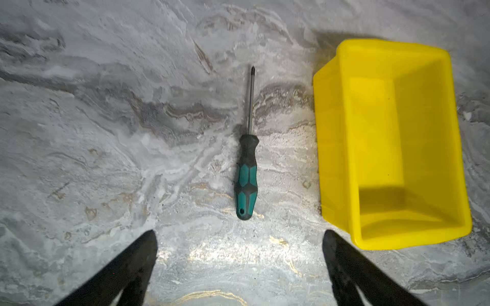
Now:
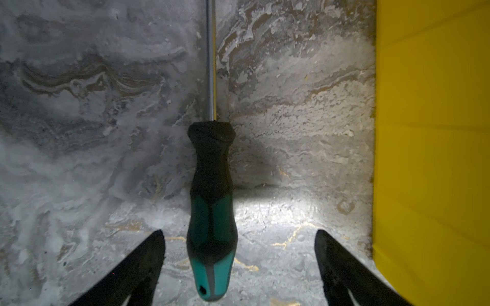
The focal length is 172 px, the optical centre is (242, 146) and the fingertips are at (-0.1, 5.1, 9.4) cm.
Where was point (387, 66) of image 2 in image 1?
[320, 119]
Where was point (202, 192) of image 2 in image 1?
[246, 163]
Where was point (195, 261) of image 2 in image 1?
[241, 193]
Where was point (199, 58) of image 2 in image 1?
[243, 110]
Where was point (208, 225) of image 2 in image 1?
[248, 177]
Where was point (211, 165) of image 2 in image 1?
[251, 151]
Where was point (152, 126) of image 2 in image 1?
[219, 136]
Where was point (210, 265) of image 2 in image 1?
[248, 195]
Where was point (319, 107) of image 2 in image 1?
[292, 135]
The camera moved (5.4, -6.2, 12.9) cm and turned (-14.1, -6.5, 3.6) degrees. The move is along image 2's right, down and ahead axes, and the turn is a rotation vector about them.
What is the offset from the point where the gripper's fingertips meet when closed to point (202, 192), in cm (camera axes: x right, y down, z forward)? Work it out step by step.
Same point in image 1: (246, 163)
Lens distortion: small
Without the rotation = (246, 163) rotated by (14.1, 6.5, -3.6) degrees = (266, 119)
Parallax in y = 119 - 192 = -73 px
Pixels from centre = 119 - 146 = -27 px
Depth = (focal length * move down - pixels from centre * move ahead) / parallax = (172 * (-6.2) - (-27) * 12.9) / (-73) = (-1066.4 - (-348.3)) / (-73) = -718.1 / (-73) = 9.8 cm
Right of the camera = (x - centre x) * depth / focal length = (202 - 242) * 9.8 / 172 = -2.3 cm
Down from the camera = (y - centre y) * depth / focal length = (192 - 146) * 9.8 / 172 = 2.6 cm
From the fingertips = (right, down, depth) - fingertips = (-2.3, 2.6, 9.8) - (-0.1, 5.1, 9.4) = (-2.2, -2.5, 0.4) cm
Between the fingers? no
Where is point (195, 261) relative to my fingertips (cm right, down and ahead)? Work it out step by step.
Same point in image 1: (241, 193)
Lens distortion: small
Without the rotation = (241, 193) rotated by (14.1, 6.5, -3.6) degrees = (262, 149)
Parallax in y = 149 - 261 = -112 px
Pixels from centre = 149 - 146 = 3 px
Depth = (focal length * move down - pixels from centre * move ahead) / parallax = (172 * (-6.2) - 3 * 12.9) / (-112) = (-1066.4 - 38.7) / (-112) = -1105.1 / (-112) = 9.9 cm
Right of the camera ≈ -2.7 cm
Down from the camera ≈ 6.2 cm
From the fingertips = (right, down, depth) - fingertips = (-2.7, 6.2, 9.9) - (-0.1, 5.1, 9.4) = (-2.6, 1.1, 0.5) cm
Between the fingers? maybe
